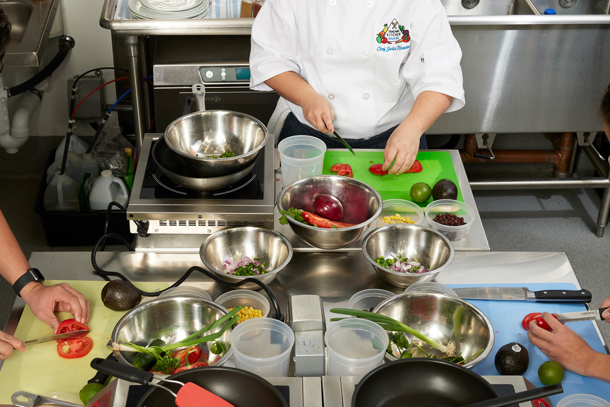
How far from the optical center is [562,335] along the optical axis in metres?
1.70

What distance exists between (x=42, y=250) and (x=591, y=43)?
8.71 ft

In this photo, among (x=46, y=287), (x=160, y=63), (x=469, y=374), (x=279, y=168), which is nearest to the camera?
(x=469, y=374)

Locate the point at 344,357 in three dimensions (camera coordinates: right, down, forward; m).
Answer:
(0.08, 0.32, 1.59)

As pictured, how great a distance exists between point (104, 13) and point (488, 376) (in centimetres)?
227

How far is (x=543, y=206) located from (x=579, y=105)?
0.75 meters

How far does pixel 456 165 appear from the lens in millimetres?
2413

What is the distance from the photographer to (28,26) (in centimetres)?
329

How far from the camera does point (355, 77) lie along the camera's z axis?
2.60 meters

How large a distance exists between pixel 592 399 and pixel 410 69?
1324 mm

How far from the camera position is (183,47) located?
338 centimetres

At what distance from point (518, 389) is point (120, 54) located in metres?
2.93

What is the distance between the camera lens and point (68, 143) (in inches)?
139

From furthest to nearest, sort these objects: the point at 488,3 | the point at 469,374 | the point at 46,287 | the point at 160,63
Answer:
the point at 488,3 → the point at 160,63 → the point at 46,287 → the point at 469,374

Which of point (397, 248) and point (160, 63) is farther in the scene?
point (160, 63)

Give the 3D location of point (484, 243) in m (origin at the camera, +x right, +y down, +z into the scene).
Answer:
(0.50, 0.11, 2.12)

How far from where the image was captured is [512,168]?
426cm

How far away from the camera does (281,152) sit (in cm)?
223

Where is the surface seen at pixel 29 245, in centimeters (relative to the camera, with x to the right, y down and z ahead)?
(-130, 20, 357)

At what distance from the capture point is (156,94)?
331cm

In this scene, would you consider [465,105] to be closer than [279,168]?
No

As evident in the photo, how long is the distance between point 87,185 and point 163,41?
0.75m
